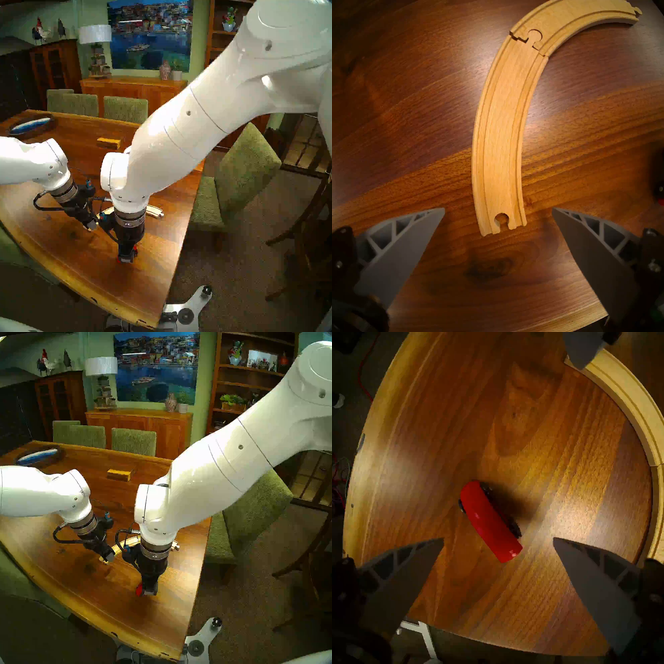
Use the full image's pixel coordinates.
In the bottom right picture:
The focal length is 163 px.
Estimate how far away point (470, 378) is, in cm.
14.8
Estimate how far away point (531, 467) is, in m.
0.154
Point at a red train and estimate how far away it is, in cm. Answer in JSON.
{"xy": [490, 521], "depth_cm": 12.4}
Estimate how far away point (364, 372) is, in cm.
82.2
